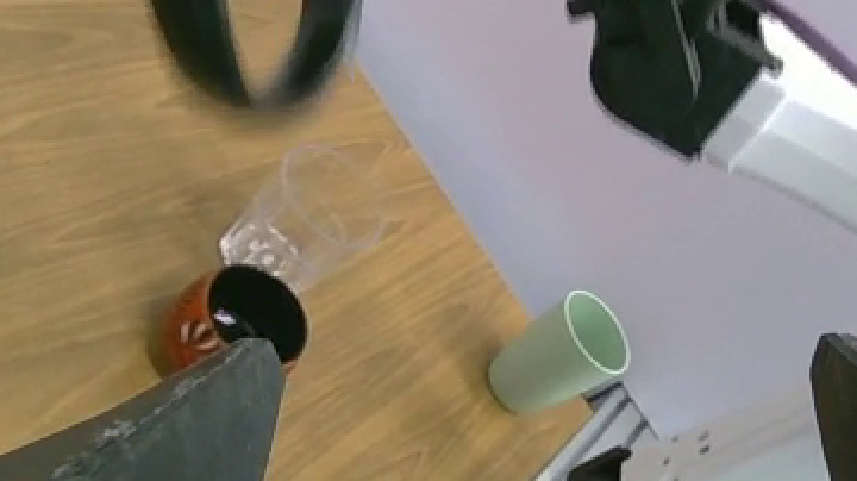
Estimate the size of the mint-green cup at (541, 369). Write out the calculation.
True span ≈ 12.2 cm
Edge pixels: (497, 399), (616, 320)
Span in pixels = √((616 - 497)² + (399 - 320)²) = 143 px
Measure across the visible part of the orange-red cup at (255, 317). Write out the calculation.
True span ≈ 8.4 cm
Edge pixels: (167, 317), (305, 317)
Span in pixels = 305 - 167 = 138 px
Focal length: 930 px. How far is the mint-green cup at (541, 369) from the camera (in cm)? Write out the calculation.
Distance from the camera = focal length · true span / span in pixels = 930 · 12.2 / 143 = 79.3 cm
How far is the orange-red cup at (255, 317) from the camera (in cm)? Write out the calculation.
Distance from the camera = focal length · true span / span in pixels = 930 · 8.4 / 138 = 56.6 cm
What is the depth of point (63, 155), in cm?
59.2
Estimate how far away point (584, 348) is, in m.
0.790
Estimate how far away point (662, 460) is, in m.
0.599
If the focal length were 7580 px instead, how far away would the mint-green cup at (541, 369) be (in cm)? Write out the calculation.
Distance from the camera = focal length · true span / span in pixels = 7580 · 12.2 / 143 = 646.7 cm
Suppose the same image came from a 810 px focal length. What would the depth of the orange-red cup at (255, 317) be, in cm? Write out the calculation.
Distance from the camera = focal length · true span / span in pixels = 810 · 8.4 / 138 = 49.3 cm
